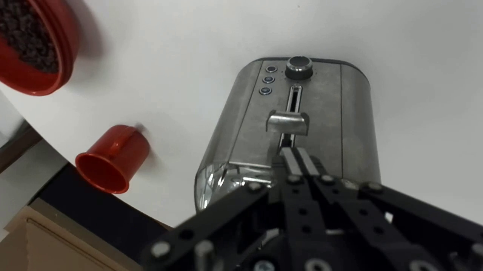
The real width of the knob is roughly 0.026 m.
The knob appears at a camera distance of 0.279 m.
